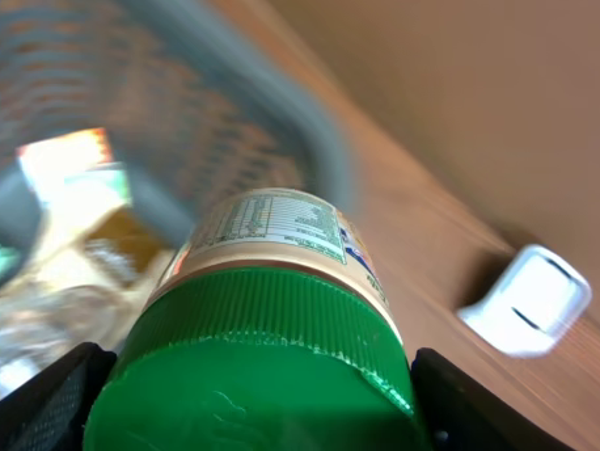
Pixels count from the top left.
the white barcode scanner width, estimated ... 143 millimetres
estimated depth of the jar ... 101 millimetres
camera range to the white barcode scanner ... 541 millimetres
